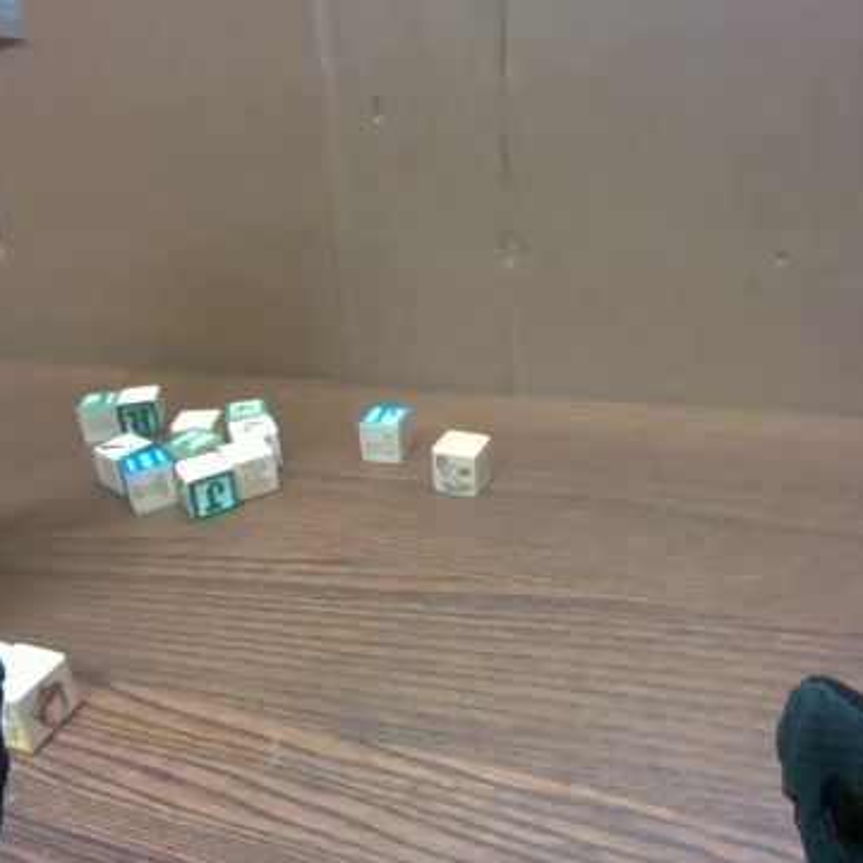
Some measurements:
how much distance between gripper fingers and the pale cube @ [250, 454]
About 0.431 m
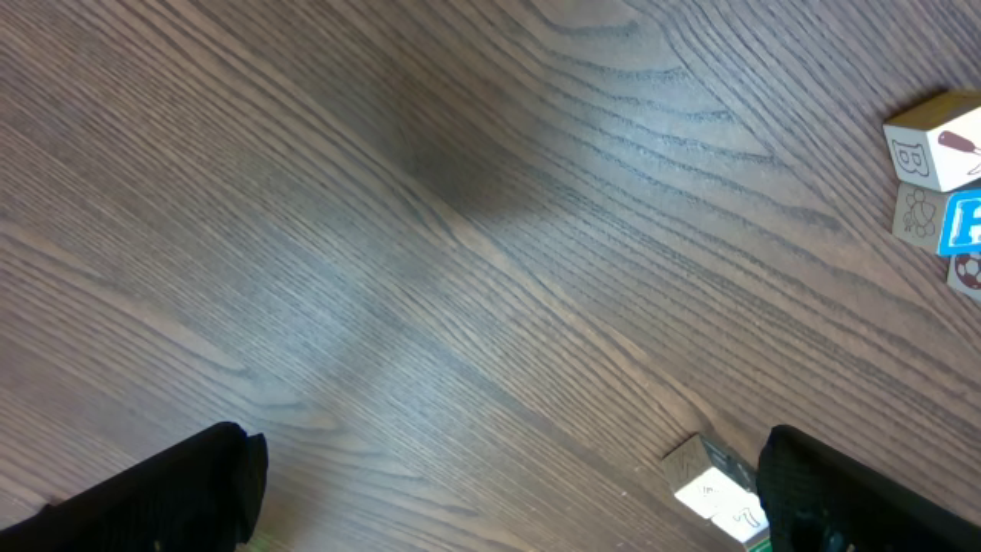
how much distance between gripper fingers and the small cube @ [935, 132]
About 0.236 m
